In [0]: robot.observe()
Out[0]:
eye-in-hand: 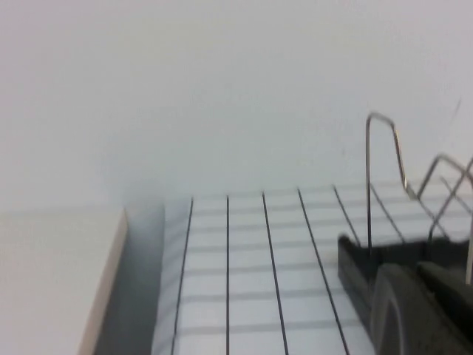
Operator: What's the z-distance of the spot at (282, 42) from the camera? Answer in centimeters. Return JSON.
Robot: {"value_cm": 53}
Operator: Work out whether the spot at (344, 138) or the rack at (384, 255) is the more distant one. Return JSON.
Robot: {"value": "spot at (344, 138)"}
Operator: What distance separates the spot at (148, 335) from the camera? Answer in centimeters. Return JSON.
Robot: {"value_cm": 72}
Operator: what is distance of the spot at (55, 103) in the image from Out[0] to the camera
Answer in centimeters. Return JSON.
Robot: {"value_cm": 55}
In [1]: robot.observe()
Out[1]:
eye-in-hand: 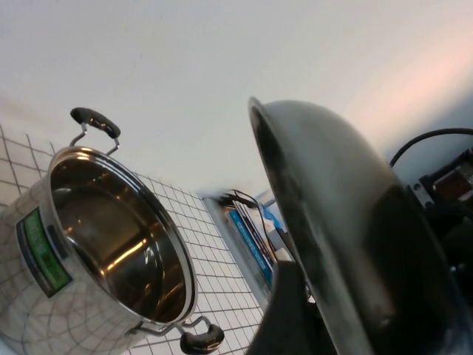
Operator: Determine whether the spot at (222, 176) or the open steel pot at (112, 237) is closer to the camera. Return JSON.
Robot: {"value": "open steel pot at (112, 237)"}
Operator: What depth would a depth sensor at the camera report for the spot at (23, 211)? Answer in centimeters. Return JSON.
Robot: {"value_cm": 41}
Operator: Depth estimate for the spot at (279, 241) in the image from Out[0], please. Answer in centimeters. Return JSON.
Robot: {"value_cm": 51}
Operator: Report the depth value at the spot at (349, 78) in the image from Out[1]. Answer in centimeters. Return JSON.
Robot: {"value_cm": 92}
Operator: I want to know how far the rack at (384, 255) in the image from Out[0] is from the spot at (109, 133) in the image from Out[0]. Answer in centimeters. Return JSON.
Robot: {"value_cm": 36}
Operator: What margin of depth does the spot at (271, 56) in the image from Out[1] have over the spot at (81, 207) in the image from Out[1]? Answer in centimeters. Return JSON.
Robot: {"value_cm": 22}
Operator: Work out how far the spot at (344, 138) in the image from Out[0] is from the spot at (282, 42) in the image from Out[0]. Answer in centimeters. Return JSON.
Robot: {"value_cm": 15}
